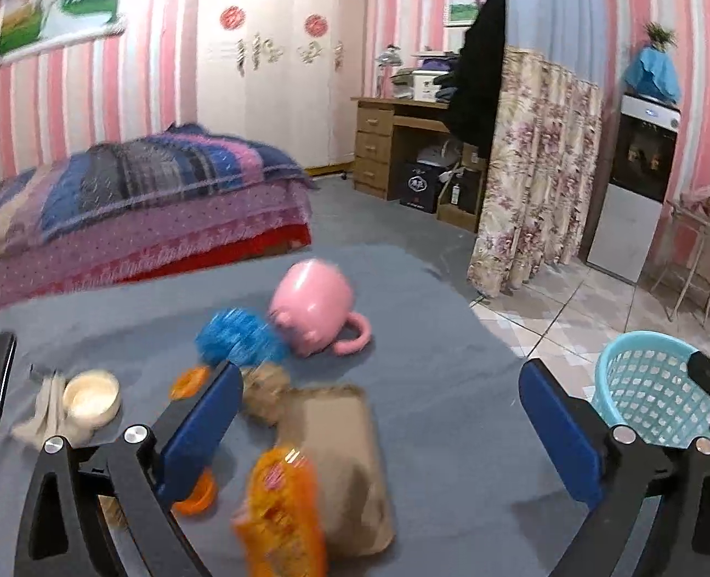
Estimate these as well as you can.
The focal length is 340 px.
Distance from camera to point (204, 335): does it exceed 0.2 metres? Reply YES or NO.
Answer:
YES
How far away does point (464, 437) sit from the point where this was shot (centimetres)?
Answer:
I'd estimate 24.7 centimetres.
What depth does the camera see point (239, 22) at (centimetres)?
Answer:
Roughly 184.7 centimetres.
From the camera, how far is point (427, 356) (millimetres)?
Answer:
Looks like 332 millimetres.
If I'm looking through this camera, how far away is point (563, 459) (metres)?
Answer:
Depth: 0.070 metres.
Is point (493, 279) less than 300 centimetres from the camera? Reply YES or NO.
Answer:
YES
